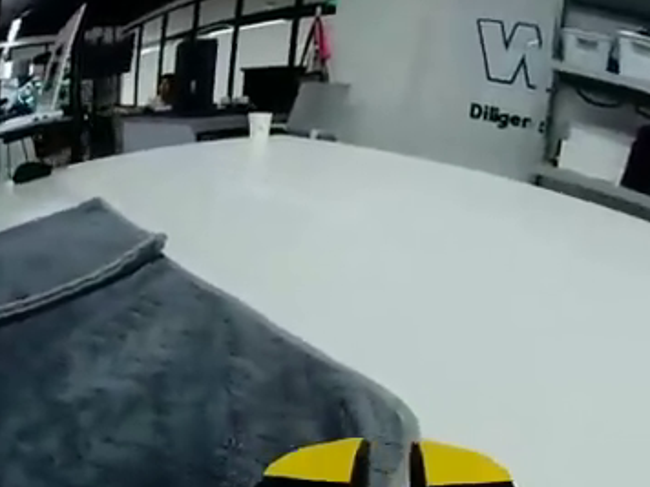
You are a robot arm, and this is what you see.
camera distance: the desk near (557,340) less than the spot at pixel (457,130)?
yes
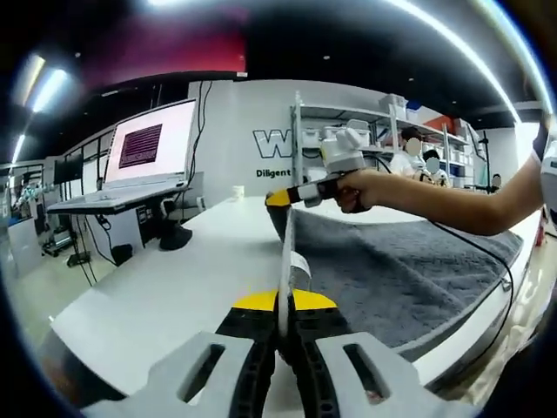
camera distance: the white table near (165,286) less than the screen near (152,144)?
yes
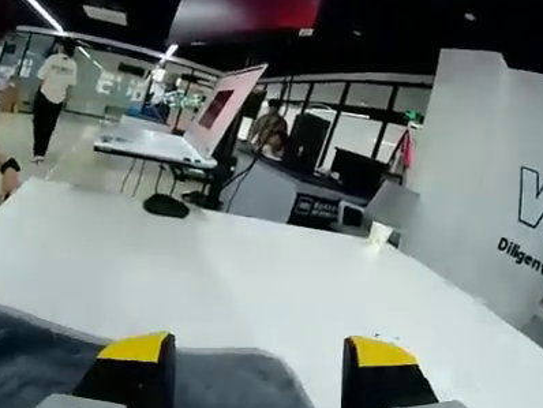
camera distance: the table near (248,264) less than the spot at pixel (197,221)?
yes
